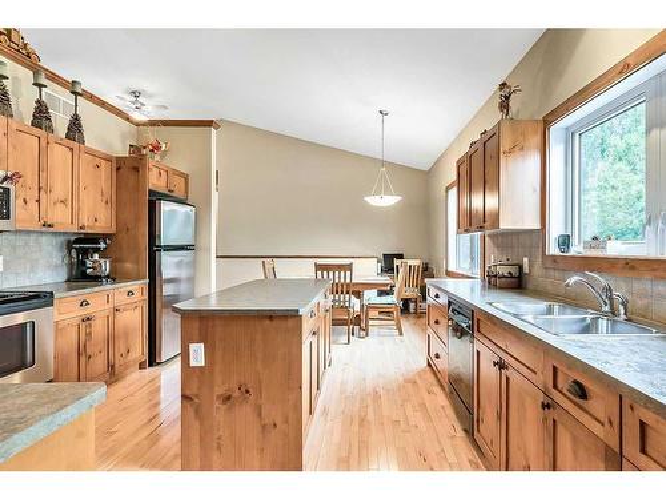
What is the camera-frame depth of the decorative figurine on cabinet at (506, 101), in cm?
303.3
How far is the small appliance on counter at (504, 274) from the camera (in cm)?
305.7
